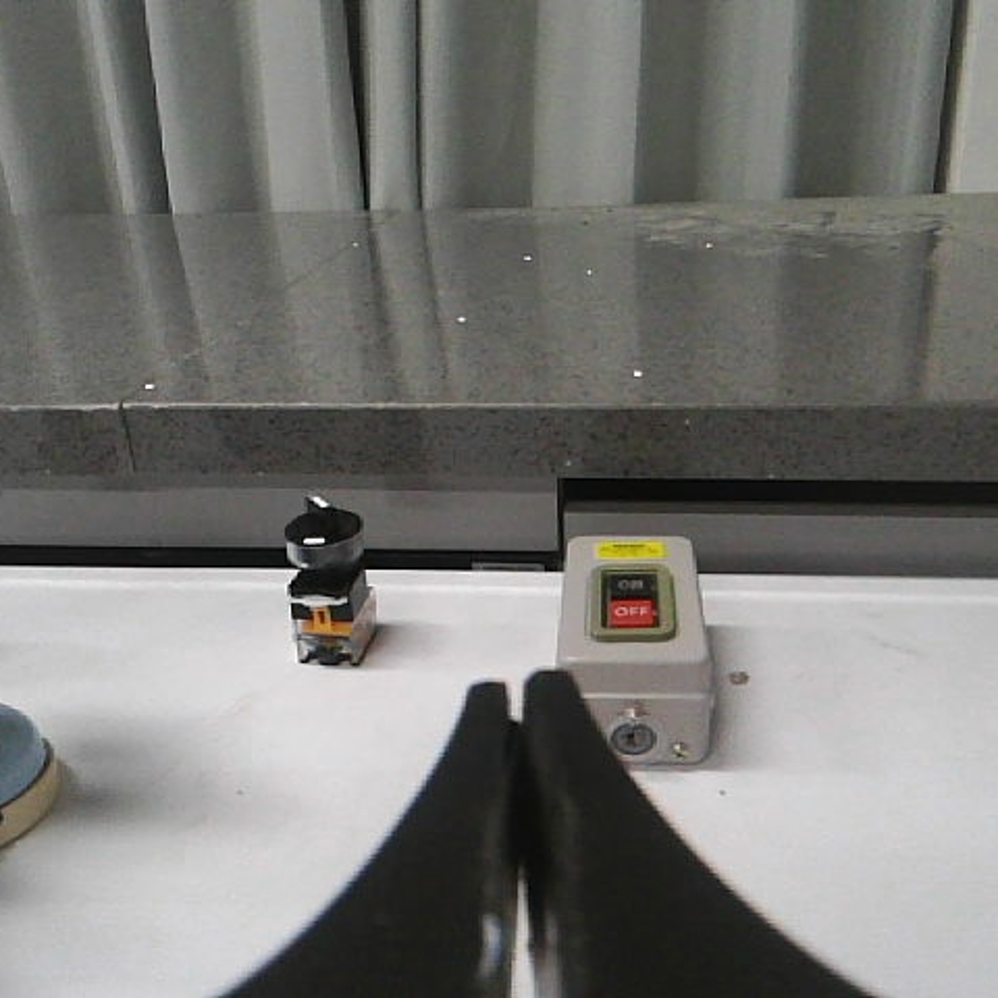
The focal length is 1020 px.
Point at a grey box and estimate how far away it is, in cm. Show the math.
Position in the image: (637, 672)
Edges: (558, 650), (710, 650)
Apparent size = 710 - 558 = 152 px
True size ≈ 5.6 cm
Depth = focal length * true size / apparent size = 1020 * 5.6 / 152 = 37.6 cm
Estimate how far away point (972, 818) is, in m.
0.366
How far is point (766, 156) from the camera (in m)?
1.030
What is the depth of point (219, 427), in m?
0.519
